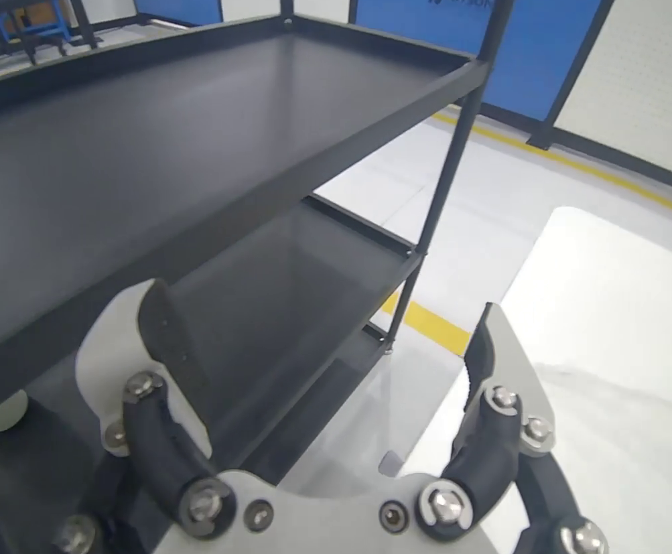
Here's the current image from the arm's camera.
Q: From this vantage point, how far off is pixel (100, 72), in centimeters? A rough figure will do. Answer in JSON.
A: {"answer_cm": 35}
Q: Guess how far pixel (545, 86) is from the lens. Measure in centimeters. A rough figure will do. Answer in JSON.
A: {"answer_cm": 187}
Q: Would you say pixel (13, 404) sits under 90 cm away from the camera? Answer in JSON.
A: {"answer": true}
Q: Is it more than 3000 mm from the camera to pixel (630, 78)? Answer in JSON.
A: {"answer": false}
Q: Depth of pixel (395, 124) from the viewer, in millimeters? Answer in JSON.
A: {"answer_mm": 288}
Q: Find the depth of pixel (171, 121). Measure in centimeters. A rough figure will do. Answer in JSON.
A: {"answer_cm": 28}
